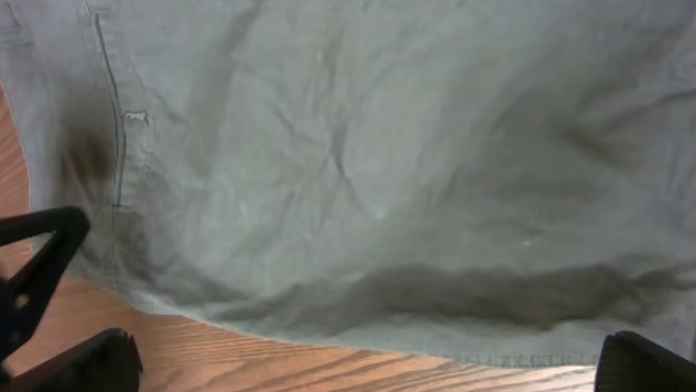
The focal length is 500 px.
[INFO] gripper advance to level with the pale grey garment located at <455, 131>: 187 millimeters
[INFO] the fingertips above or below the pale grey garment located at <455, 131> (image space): below
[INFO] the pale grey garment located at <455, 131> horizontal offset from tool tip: 47 millimeters right
